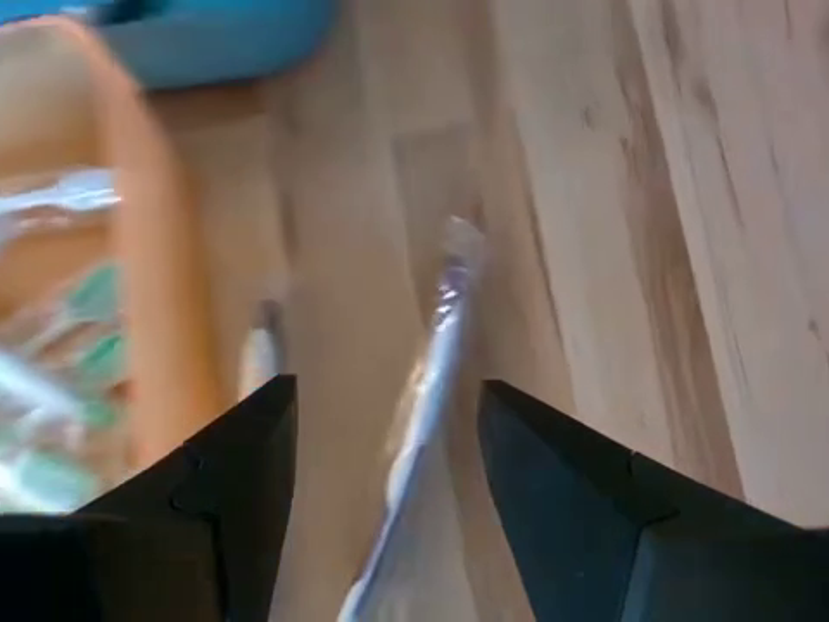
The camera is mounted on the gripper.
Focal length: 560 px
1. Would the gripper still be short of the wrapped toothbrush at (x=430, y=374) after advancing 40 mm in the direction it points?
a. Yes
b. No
a
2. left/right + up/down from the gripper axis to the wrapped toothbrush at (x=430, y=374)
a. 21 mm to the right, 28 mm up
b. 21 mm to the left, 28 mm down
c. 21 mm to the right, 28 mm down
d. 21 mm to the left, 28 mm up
c
